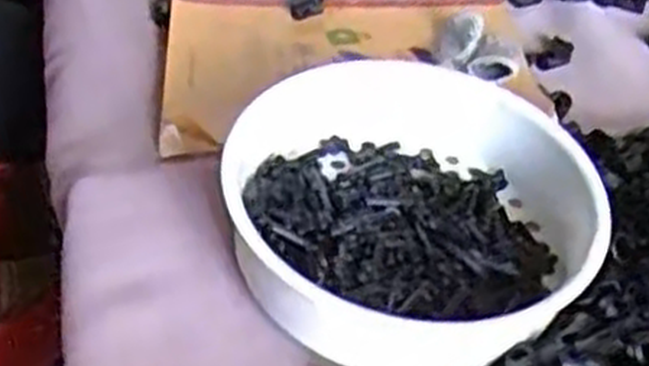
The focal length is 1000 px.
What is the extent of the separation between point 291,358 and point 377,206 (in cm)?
8.6

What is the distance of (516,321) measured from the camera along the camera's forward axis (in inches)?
15.42

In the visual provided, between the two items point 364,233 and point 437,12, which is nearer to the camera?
point 364,233

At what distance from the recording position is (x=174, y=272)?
44.4cm

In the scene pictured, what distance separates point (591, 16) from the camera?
0.63 metres

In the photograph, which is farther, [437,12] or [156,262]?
[437,12]

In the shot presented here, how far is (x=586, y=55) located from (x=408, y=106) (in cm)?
16.7

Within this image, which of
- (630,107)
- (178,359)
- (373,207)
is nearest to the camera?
(178,359)

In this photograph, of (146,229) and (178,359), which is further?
(146,229)

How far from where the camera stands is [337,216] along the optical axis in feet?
1.45

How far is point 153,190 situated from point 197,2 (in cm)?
17.6

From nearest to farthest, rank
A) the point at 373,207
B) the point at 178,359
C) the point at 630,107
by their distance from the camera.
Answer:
the point at 178,359, the point at 373,207, the point at 630,107

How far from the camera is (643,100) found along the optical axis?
56.8 centimetres

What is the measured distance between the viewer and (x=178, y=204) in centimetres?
47.5

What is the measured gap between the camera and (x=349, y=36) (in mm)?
597

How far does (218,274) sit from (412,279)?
0.09 m

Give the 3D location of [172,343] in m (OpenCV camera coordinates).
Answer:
(-0.063, 0.067, 0.416)

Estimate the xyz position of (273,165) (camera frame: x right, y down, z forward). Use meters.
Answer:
(-0.024, -0.008, 0.466)

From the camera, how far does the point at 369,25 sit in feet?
1.97

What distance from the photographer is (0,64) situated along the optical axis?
0.83 m

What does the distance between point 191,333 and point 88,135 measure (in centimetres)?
16.6

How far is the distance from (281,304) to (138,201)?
110 mm

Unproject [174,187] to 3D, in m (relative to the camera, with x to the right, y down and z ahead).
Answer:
(-0.073, 0.002, 0.484)
